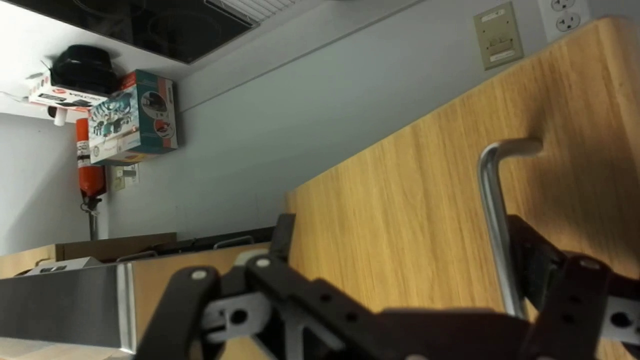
The estimated depth of the bent metal bar handle near (492,209) from the camera is 0.152 metres.
Comparing how far the range hood near (65,299) and pixel (40,24) are from the camera, the nearer is the range hood near (65,299).
From the viewpoint of this photo, pixel (177,261) is 0.389 metres away.
Judging by eye, pixel (46,185) is 1.421 metres from the camera.
Between pixel (382,100) and pixel (151,168), the one that comes first in depth is pixel (382,100).
The segment joining the range hood near (65,299) and the bent metal bar handle near (492,209) has a length of 0.438 metres.
Looking through the camera, pixel (519,326) is about 0.090 metres away.
